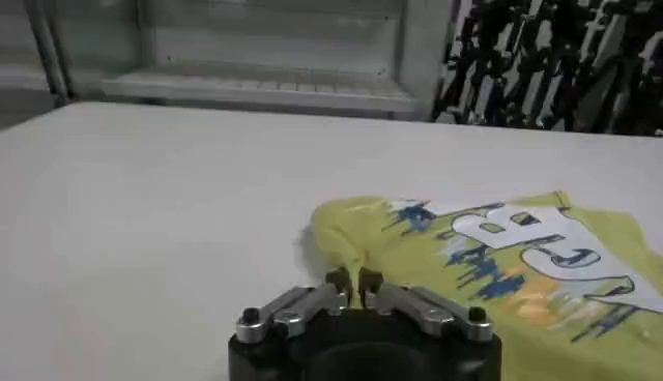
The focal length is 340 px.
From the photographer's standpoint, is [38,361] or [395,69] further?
[395,69]

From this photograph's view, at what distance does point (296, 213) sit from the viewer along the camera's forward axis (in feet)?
1.011

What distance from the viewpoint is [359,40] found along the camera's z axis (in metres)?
1.252

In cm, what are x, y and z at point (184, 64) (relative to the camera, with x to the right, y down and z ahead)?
(-52.2, -46.0, 120.1)

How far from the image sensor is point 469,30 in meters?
1.181

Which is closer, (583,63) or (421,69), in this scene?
(421,69)

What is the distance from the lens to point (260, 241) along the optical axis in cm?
26.7

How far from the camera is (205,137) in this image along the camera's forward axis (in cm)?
45.2

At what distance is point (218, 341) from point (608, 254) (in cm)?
28.0

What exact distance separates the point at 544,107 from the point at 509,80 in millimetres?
282

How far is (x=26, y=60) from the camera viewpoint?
2.888 feet

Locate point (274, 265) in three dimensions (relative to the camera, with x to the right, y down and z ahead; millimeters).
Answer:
(-42, 50, 244)

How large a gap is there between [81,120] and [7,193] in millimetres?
200

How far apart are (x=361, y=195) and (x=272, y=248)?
0.121 metres

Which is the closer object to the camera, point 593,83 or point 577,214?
point 577,214

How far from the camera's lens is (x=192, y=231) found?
272 mm

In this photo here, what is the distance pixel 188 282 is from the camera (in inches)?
8.79

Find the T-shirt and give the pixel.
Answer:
[497,264]
